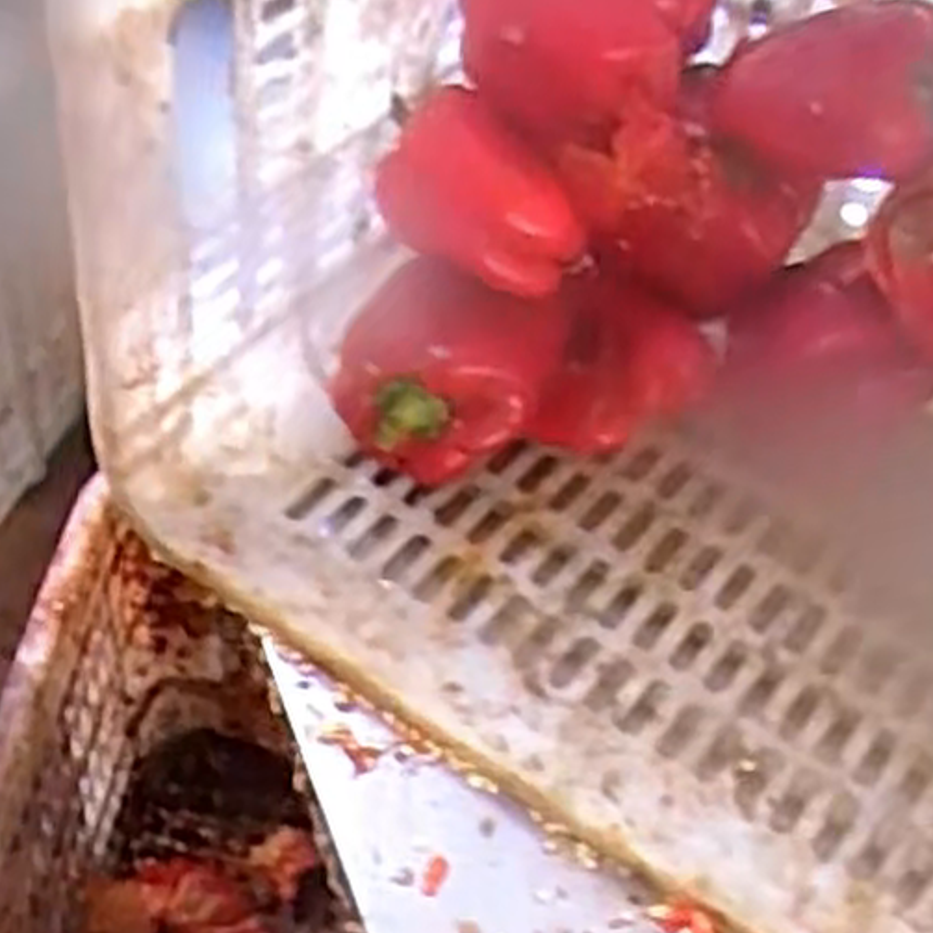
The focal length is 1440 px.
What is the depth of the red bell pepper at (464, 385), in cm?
59.6
